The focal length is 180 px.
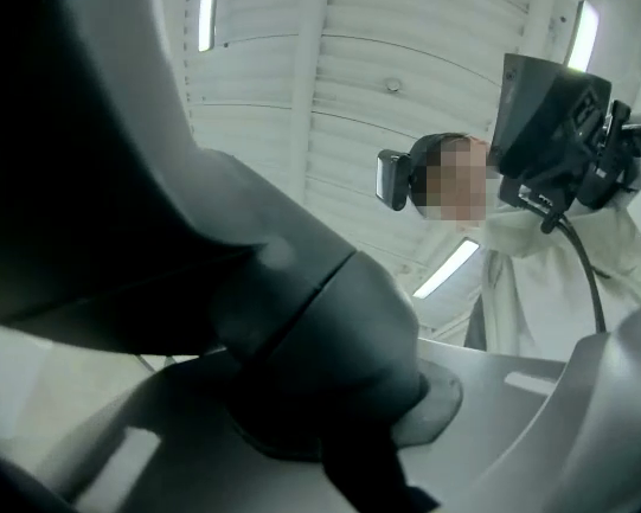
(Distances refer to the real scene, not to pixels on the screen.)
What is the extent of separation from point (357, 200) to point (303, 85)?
1.32 meters

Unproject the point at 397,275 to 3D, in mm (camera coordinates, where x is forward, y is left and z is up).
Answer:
(2566, -1165, -300)

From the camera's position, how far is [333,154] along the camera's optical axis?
1716 millimetres

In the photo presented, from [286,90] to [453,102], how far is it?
5.098ft

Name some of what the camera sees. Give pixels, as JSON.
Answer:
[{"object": "dark grey joint", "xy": [314, 346]}]

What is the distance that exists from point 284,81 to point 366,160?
3.824 feet

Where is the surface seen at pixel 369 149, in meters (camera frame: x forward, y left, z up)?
(1.542, -0.468, 1.052)

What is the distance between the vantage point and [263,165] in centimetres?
210.6

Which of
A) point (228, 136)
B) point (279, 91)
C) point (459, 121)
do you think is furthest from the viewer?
point (228, 136)

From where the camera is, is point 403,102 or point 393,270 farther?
point 393,270

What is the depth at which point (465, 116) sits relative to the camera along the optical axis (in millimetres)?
963

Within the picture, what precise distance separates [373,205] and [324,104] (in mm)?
1201

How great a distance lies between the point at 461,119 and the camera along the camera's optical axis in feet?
3.25

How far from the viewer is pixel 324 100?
4.364 feet

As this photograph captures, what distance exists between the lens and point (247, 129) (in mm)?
1807

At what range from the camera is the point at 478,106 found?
2.781 feet

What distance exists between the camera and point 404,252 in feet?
7.34

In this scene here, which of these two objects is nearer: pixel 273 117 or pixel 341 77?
pixel 341 77
